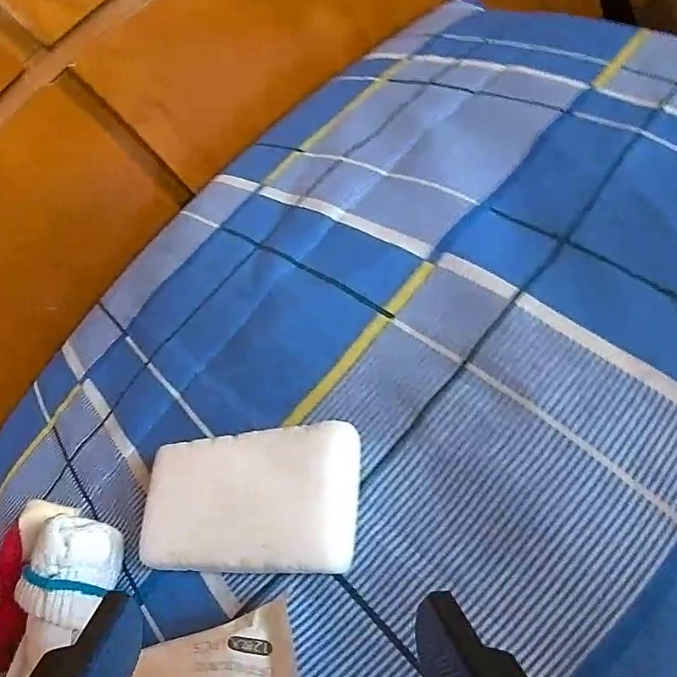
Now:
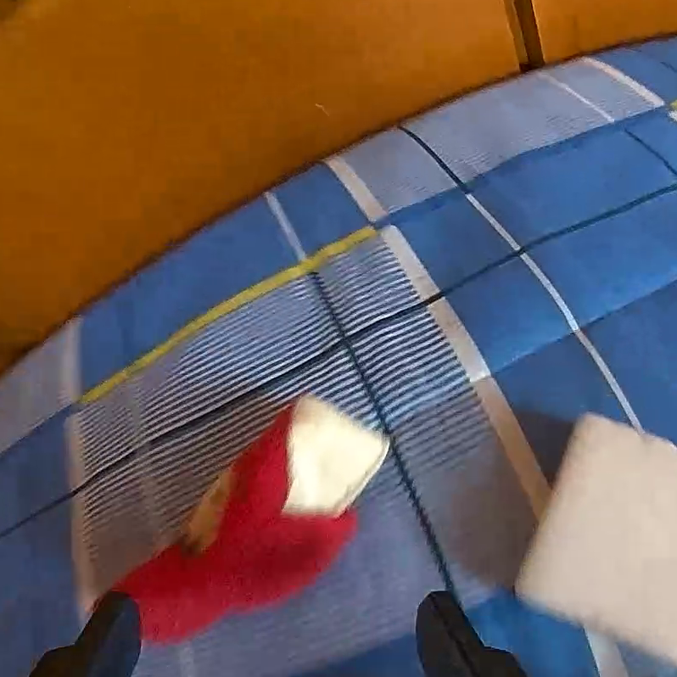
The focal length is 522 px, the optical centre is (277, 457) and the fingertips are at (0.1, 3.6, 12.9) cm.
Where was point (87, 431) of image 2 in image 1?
out of view
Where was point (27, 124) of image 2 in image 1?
out of view
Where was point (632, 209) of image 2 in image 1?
[220, 289]
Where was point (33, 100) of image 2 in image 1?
out of view
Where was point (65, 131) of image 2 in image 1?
out of view
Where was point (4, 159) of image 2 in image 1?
out of view
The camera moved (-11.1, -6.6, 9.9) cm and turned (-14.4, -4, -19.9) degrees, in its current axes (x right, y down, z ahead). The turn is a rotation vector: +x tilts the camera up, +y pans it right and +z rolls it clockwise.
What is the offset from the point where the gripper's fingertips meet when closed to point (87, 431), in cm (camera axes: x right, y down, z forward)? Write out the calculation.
In image 1: out of view, so can't triangulate
Depth by eye ~ 24.0 cm
Right of the camera ~ -9.1 cm
Down from the camera ~ -1.3 cm
Offset = (right, down, depth) - fingertips = (-9.1, -1.3, 24.0) - (0.1, 3.6, 12.9) = (-9.2, -4.9, 11.1) cm
Between the fingers? no
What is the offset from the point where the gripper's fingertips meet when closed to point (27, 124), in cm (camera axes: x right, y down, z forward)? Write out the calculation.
In image 1: out of view, so can't triangulate
Depth by eye ~ 19.7 cm
Right of the camera ~ -12.3 cm
Down from the camera ~ -16.5 cm
Offset = (right, down, depth) - fingertips = (-12.3, -16.5, 19.7) - (0.1, 3.6, 12.9) = (-12.4, -20.1, 6.8) cm
Between the fingers? no
